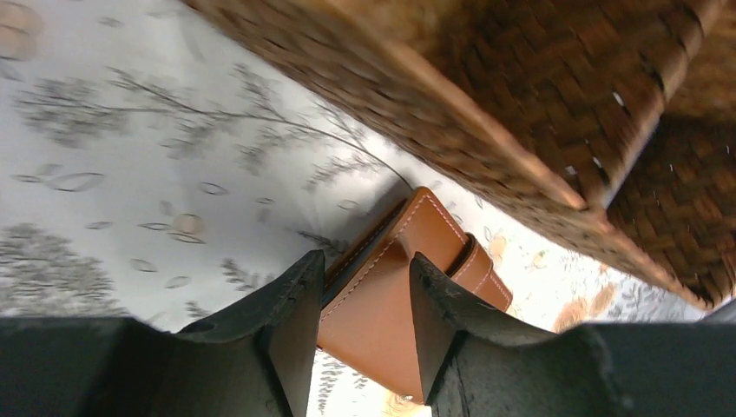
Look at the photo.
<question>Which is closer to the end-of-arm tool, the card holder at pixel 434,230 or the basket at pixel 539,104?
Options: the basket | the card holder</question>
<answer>the card holder</answer>
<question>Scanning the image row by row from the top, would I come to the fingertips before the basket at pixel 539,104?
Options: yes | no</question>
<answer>no</answer>
